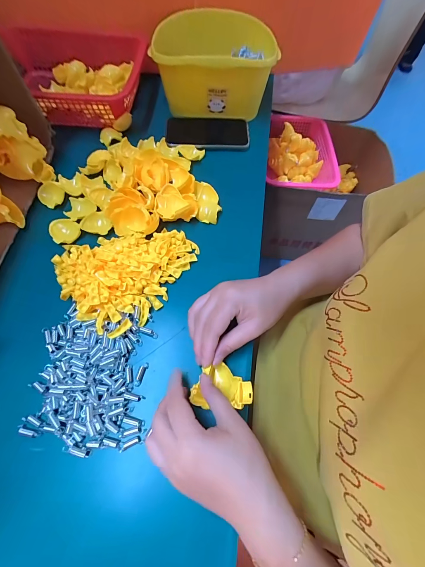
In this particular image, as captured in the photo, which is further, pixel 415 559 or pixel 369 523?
pixel 369 523

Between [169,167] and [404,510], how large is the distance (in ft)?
1.499

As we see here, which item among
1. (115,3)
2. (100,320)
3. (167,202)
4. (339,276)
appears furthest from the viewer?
(115,3)

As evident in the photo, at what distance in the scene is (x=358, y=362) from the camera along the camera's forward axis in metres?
0.215

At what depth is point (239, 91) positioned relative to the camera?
45.6 centimetres

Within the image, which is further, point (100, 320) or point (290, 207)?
point (290, 207)

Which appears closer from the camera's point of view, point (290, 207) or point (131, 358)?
point (131, 358)

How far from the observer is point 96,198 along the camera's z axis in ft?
1.289

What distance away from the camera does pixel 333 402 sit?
0.224 meters

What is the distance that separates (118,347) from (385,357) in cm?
26.8

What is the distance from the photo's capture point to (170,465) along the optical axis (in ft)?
0.709

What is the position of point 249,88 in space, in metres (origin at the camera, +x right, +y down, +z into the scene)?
(0.066, -0.340, 0.457)

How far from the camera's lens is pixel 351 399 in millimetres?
213

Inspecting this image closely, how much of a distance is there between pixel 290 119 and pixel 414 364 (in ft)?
3.495

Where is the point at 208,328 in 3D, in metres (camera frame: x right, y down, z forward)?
(-0.004, 0.050, 0.274)

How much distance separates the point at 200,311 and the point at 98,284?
0.418 ft

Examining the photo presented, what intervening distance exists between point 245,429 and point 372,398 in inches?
4.51

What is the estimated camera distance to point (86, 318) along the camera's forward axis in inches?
12.28

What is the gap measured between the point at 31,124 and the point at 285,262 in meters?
1.092

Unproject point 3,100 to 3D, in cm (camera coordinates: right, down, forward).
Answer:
(-31.2, -27.3, 39.6)

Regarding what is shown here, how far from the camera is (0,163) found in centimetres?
39.4

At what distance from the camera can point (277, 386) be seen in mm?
293

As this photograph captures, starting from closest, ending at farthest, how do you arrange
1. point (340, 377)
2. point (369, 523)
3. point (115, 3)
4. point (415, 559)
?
point (415, 559)
point (369, 523)
point (340, 377)
point (115, 3)
